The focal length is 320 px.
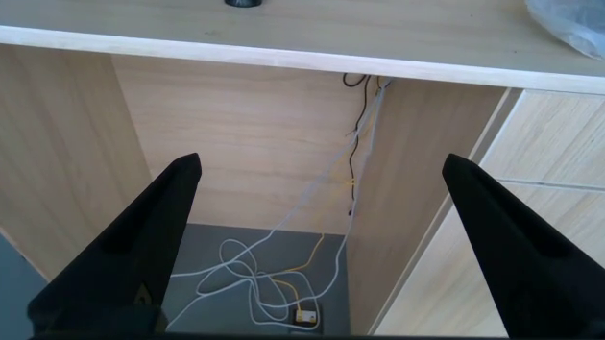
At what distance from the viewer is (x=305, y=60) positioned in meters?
0.309

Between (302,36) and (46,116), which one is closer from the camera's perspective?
(302,36)

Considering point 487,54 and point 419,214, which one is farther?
point 419,214

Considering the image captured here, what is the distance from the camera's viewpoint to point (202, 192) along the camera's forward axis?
111.3 cm

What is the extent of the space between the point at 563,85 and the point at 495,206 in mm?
319

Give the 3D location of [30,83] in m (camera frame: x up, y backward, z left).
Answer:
(0.149, -0.526, 0.468)

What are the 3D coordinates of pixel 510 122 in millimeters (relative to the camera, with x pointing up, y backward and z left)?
(54, -351, -234)

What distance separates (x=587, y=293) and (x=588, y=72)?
361mm

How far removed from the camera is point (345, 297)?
105.0 centimetres

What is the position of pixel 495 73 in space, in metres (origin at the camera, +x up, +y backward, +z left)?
(0.097, -0.314, -0.193)

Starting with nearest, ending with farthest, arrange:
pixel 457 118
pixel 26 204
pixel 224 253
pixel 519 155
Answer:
pixel 519 155 < pixel 457 118 < pixel 26 204 < pixel 224 253

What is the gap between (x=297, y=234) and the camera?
1.186 metres

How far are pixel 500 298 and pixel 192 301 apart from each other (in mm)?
1089

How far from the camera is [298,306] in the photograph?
101.8 cm

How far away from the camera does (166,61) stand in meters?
0.782

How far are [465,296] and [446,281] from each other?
73mm

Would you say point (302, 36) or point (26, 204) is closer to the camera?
point (302, 36)

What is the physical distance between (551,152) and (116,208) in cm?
93.2

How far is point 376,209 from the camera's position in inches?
31.66

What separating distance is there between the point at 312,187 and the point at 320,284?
13.31 inches

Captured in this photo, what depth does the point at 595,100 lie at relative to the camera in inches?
13.04

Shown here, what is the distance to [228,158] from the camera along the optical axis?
0.989 m

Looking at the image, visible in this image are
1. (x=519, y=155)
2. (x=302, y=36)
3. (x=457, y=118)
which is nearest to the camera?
(x=302, y=36)
